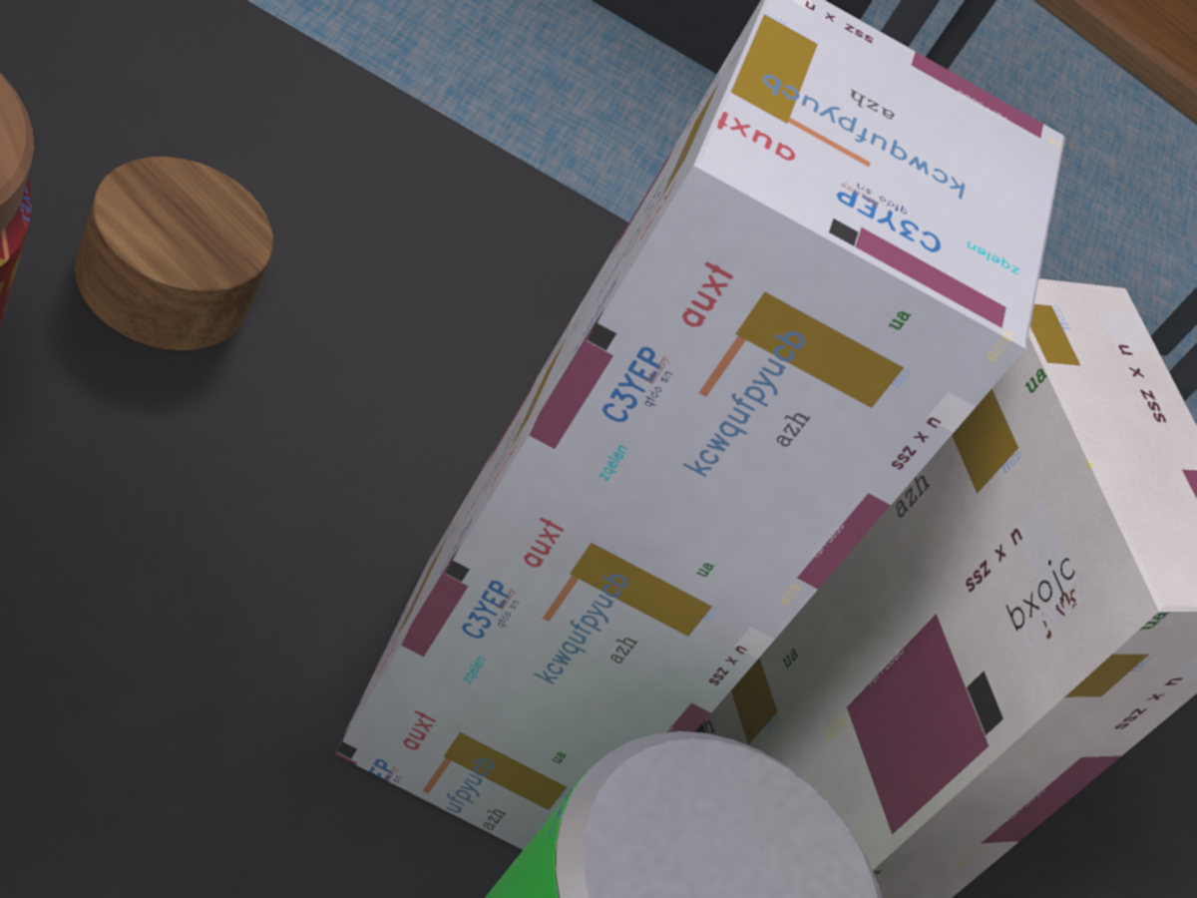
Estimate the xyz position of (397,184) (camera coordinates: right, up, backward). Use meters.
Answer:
(-0.067, 0.088, -0.637)

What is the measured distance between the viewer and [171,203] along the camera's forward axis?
552 millimetres

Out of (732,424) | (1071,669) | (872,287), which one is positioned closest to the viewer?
(872,287)

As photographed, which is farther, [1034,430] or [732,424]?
[1034,430]

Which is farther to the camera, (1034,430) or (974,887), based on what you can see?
(974,887)

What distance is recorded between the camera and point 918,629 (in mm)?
461

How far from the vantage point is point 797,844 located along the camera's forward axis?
396 millimetres

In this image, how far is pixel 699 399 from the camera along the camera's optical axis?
1.244 ft

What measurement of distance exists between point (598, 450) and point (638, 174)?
1.558 metres

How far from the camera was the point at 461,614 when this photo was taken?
0.443m

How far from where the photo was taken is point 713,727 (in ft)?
1.781

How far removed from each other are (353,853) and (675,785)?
12.0 cm

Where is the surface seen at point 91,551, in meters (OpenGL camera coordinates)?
(-0.132, -0.027, -0.502)

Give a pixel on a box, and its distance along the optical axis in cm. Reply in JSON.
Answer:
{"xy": [718, 414], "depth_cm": 38.0}

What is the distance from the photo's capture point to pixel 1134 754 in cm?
61.2

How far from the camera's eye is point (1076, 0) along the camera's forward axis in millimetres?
1542

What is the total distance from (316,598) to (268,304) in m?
0.105

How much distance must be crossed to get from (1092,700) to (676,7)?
5.615 feet
